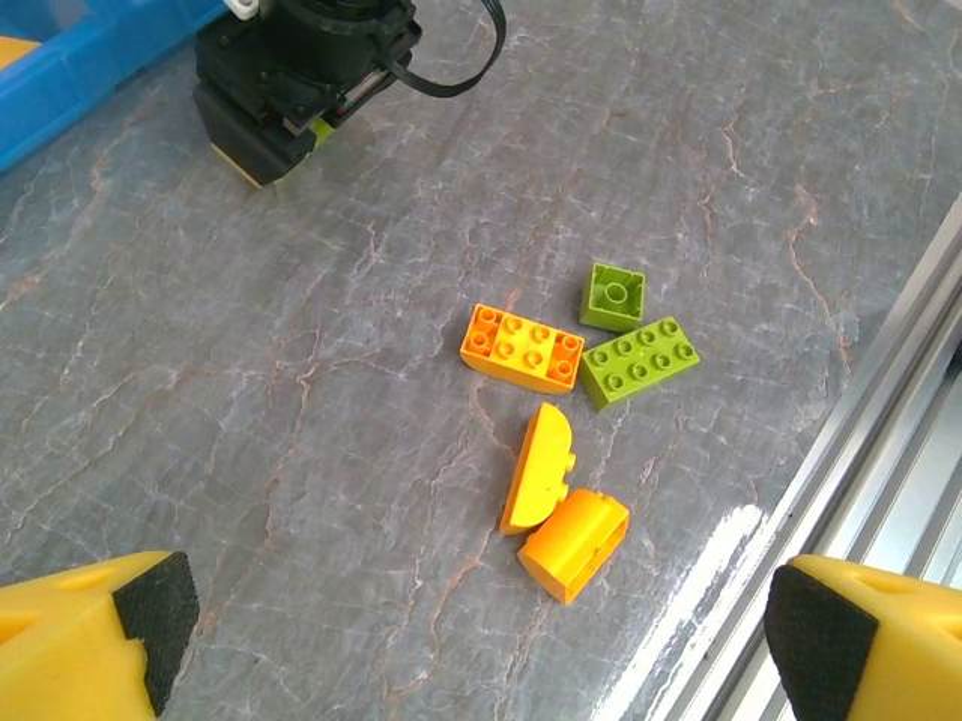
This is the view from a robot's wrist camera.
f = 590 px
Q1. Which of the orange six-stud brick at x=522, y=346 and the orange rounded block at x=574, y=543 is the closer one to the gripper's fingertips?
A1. the orange rounded block

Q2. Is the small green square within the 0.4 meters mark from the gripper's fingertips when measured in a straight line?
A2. yes

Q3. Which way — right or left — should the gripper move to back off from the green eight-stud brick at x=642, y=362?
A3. left

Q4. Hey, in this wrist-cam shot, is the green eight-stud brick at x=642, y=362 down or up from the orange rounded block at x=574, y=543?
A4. up

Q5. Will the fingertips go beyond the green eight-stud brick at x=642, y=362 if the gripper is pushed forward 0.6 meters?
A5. yes

